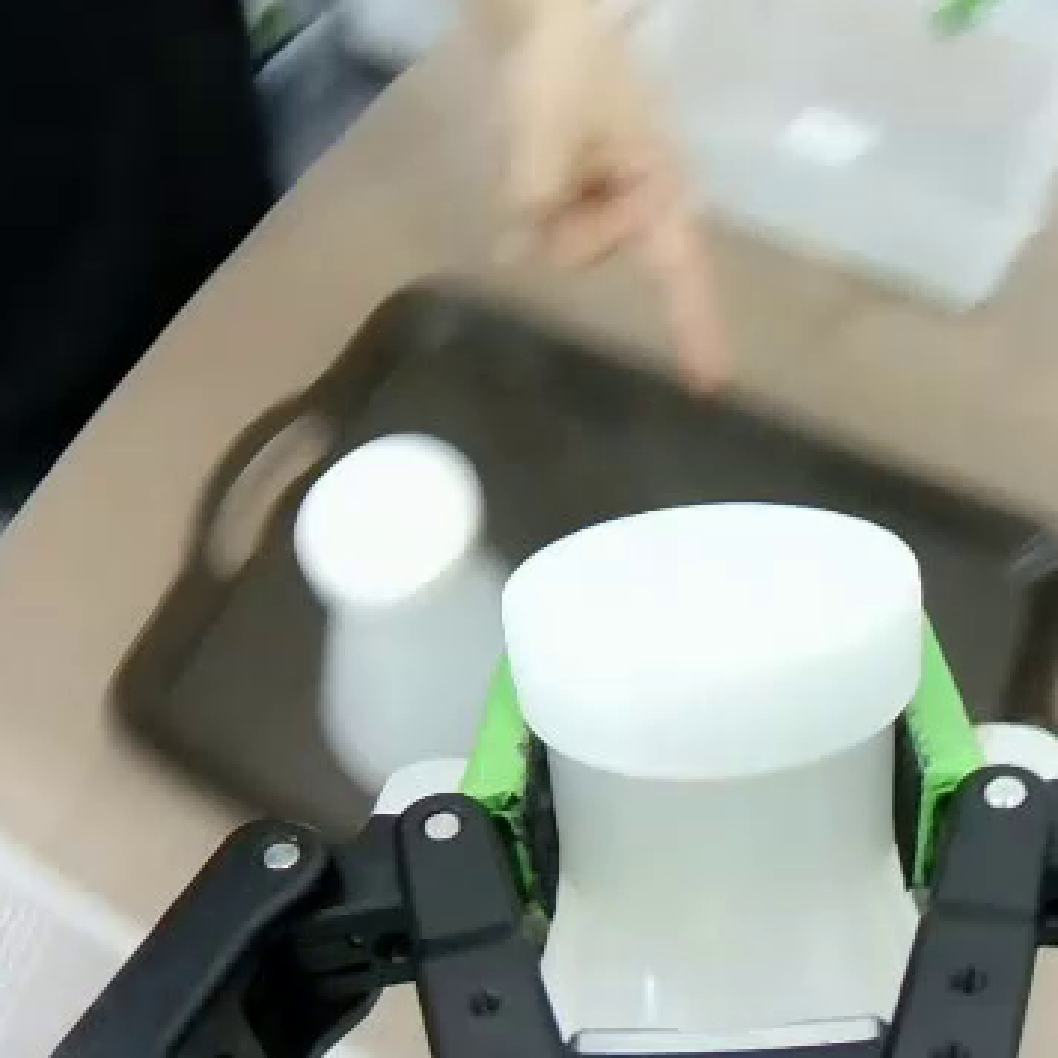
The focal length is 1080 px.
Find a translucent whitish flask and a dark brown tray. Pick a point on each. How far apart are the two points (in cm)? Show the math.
Translucent whitish flask: at (714, 658), depth ≈ 10.2 cm
Dark brown tray: at (575, 435), depth ≈ 55.1 cm
Difference across the image ≈ 5.6 cm
Depth difference = 55.1 - 10.2 = 44.9 cm
Distance = √(difference across the image² + depth difference²) = √(5.6² + 44.9²) = 45.2 cm
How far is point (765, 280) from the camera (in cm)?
62.5
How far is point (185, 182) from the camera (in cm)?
59.5
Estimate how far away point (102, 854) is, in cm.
40.1
